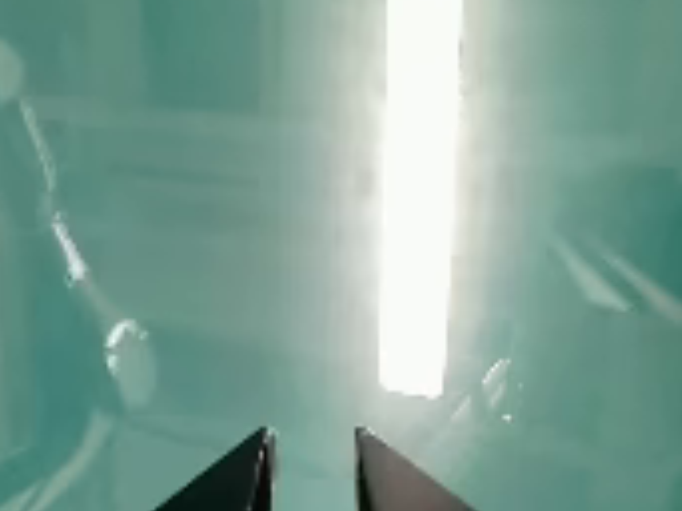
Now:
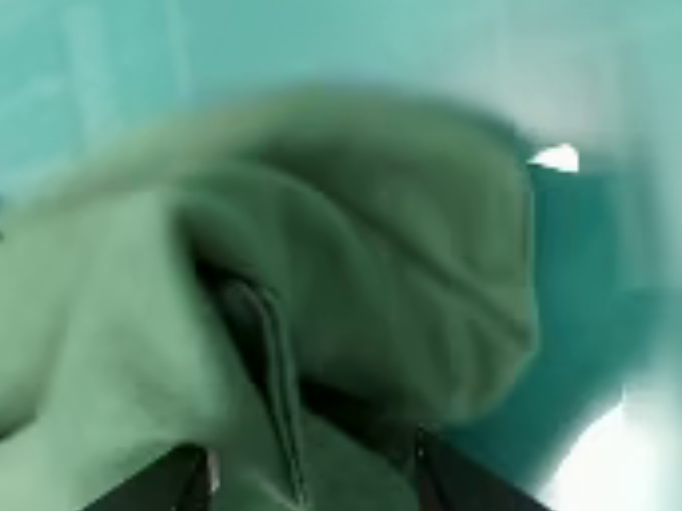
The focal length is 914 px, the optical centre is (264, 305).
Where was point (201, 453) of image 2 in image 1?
on the gripper
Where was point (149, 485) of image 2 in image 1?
on the gripper
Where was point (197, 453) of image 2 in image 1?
on the gripper
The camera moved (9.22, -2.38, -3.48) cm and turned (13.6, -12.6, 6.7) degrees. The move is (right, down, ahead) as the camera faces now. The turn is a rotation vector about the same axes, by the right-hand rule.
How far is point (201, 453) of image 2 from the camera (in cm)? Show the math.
Match in image 1: it moves with the camera, so can't triangulate
Estimated depth ≈ 15.5 cm
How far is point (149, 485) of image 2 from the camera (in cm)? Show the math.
Match in image 1: it moves with the camera, so can't triangulate
Estimated depth ≈ 14.1 cm
